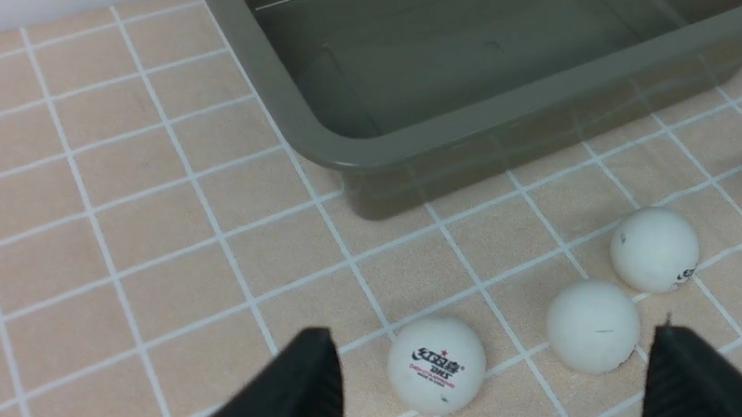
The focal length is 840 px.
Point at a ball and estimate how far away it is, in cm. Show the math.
Position in the image: (435, 355)
Opposite edges: (387, 365), (485, 365)
Span in the image = 485 - 387 = 98 px
True span ≈ 3.8 cm
Depth = focal length * true span / span in the image = 840 * 3.8 / 98 = 32.6 cm
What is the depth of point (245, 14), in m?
0.355
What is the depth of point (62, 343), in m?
0.343
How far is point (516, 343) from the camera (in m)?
0.367
